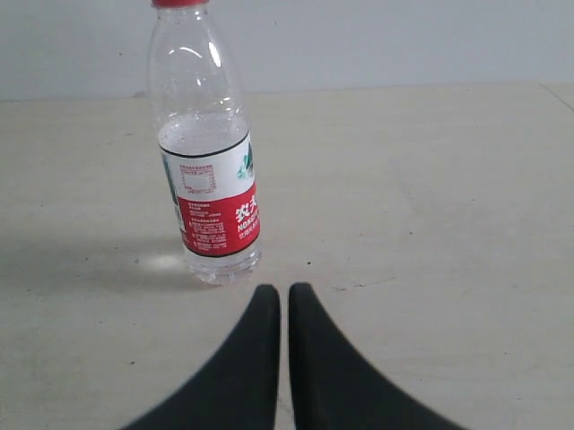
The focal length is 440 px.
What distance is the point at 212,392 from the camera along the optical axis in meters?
0.070

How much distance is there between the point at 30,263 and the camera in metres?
0.389

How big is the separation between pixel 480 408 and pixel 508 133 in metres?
0.381

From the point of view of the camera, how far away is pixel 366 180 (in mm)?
475

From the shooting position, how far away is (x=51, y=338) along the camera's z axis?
324mm

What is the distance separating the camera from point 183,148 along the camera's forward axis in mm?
280

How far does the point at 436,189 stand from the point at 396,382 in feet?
0.754

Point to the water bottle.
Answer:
(208,179)

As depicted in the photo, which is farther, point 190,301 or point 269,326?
point 190,301

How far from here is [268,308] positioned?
101mm

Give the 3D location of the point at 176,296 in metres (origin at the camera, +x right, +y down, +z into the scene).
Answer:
(-0.087, 0.080, 0.352)

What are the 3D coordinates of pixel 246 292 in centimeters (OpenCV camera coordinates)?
(-3.1, 7.7, 35.2)

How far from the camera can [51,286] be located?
36.6 cm

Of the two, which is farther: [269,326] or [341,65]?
[341,65]

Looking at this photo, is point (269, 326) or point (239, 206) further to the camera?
point (239, 206)

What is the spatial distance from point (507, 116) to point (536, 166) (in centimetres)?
12.5

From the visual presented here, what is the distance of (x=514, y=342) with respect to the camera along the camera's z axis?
306 millimetres

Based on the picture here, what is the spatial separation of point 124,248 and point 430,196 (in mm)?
300
